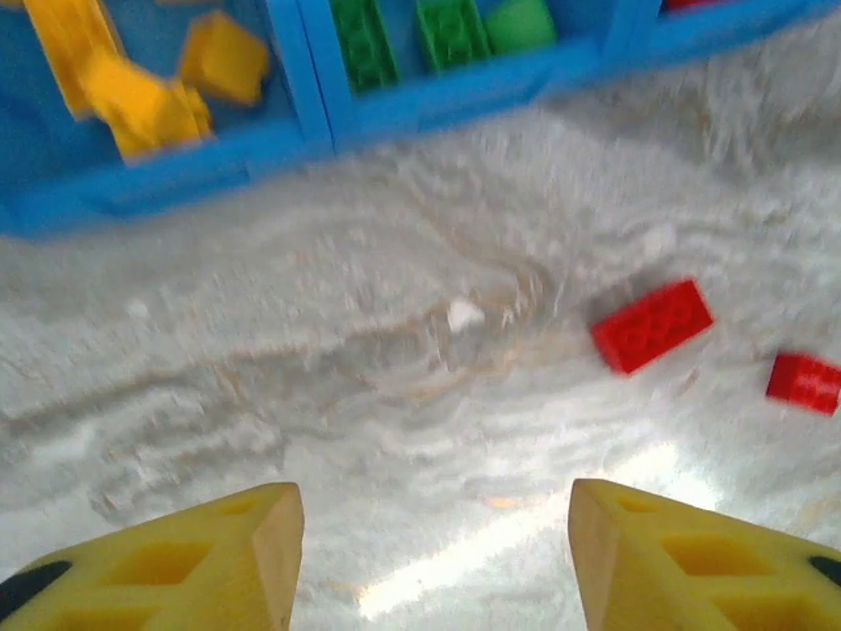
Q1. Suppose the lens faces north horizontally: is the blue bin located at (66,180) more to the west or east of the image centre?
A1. west

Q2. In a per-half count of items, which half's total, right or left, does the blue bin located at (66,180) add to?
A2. left

